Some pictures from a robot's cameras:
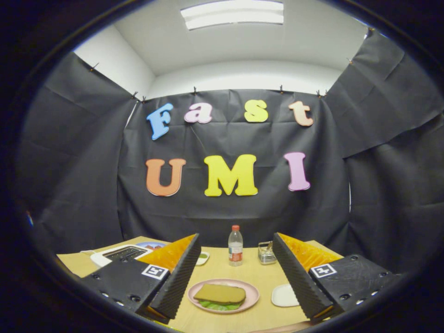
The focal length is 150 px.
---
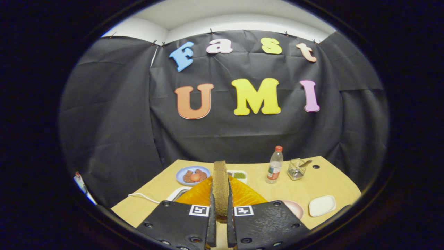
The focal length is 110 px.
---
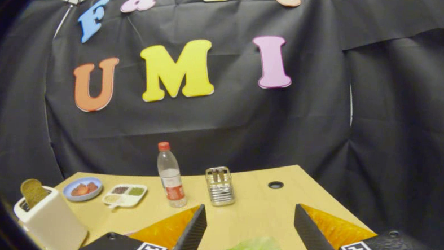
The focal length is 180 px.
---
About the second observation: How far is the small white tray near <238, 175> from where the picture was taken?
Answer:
roughly 580 mm
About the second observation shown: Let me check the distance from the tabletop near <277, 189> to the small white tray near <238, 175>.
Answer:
roughly 243 mm
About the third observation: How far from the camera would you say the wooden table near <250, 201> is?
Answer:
roughly 512 mm
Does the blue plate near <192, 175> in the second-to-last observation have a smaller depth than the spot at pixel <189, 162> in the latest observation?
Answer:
yes
